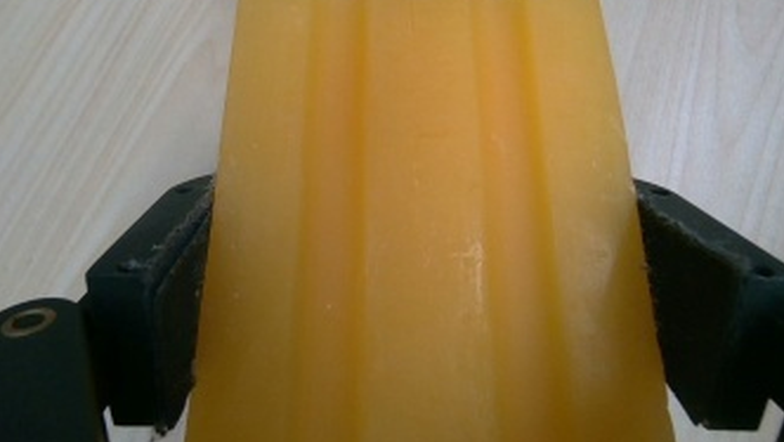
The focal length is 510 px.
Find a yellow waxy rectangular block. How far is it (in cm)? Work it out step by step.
Location: (428, 320)
Endpoints: (216, 213), (636, 213)
Size in the image = 636 - 216 = 420 px
True size ≈ 6.5 cm
Distance from the camera = focal length * true size / size in the image = 510 * 6.5 / 420 = 7.9 cm
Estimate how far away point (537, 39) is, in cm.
8.8
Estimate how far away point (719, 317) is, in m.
0.067
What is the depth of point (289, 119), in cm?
8.4
